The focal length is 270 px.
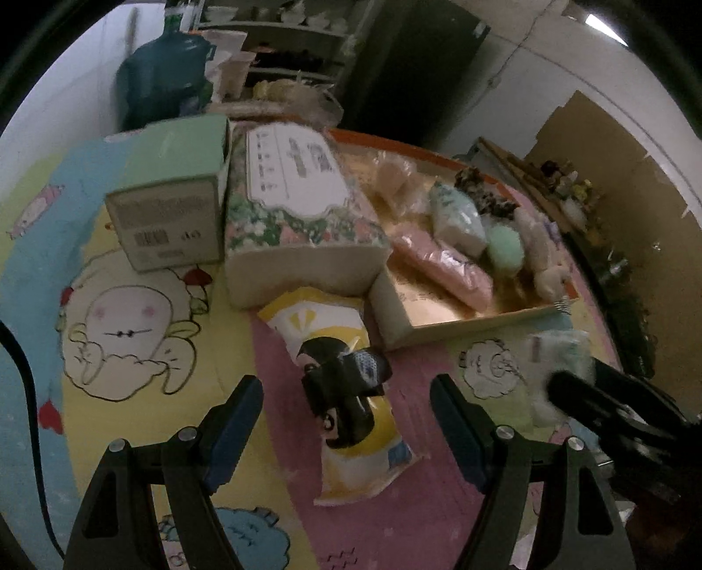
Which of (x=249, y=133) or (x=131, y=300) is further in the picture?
(x=249, y=133)

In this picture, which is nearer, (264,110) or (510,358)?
(510,358)

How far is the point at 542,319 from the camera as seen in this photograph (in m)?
0.246

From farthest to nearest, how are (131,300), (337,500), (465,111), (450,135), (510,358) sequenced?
(450,135) > (465,111) > (510,358) > (131,300) > (337,500)

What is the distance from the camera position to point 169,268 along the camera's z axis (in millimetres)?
142

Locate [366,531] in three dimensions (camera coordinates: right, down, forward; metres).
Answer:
(0.009, 0.120, 0.106)

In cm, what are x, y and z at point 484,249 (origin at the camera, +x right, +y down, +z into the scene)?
(13.0, -5.5, 23.2)

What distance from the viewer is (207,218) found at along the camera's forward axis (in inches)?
4.83

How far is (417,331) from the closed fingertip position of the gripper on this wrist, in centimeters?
4.4

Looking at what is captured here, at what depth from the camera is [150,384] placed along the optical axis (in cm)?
10.9

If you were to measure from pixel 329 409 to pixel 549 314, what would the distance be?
0.953ft

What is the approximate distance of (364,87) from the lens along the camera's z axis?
4.430 feet

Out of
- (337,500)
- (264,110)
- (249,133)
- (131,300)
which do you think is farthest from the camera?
(264,110)

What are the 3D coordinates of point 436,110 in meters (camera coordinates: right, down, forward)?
(0.638, -1.431, 1.503)

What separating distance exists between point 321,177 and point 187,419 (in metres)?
0.147

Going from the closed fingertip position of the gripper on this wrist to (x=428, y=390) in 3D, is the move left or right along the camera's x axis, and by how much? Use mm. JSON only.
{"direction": "right", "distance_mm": 51}

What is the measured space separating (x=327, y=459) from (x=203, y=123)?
20.8 cm

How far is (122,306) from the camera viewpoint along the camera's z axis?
120mm

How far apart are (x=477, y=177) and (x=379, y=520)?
12.93 inches

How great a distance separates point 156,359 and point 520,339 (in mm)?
284

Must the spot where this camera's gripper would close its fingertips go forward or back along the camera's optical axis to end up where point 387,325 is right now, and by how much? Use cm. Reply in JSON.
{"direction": "forward", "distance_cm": 2.4}

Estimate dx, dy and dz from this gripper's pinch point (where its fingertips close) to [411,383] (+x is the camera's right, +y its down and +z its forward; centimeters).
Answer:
(3.9, 1.3, 2.9)

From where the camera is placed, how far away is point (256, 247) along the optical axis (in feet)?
0.352

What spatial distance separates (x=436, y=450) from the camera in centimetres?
14.1

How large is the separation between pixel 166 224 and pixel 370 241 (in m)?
0.108

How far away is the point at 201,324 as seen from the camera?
135 mm
